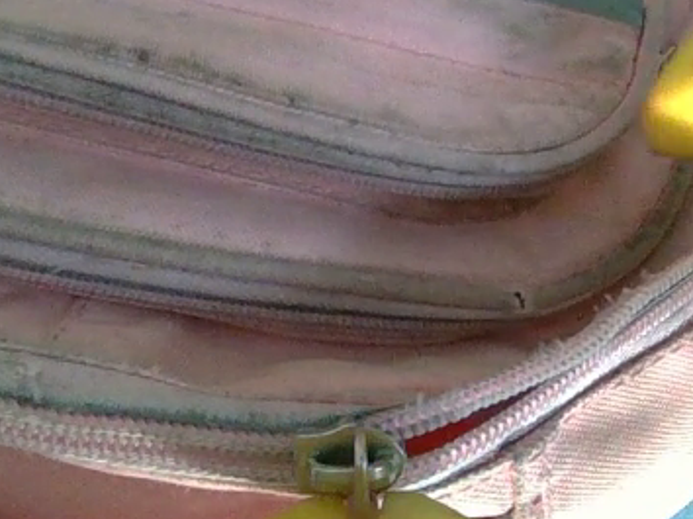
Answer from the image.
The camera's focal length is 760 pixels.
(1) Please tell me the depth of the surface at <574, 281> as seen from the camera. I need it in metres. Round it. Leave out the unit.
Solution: 0.15
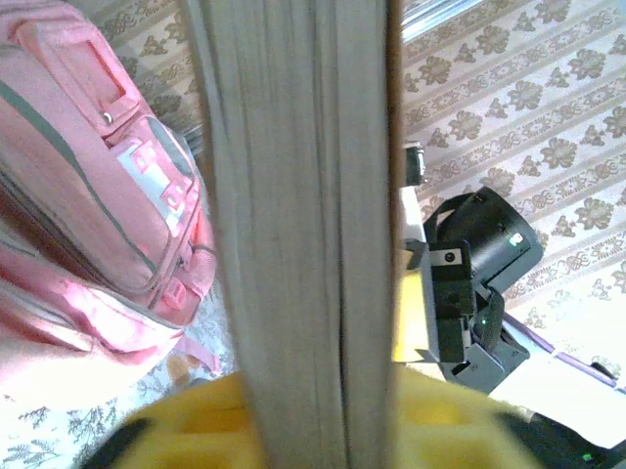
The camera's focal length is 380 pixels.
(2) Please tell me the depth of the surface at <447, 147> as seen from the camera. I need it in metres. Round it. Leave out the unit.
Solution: 0.81
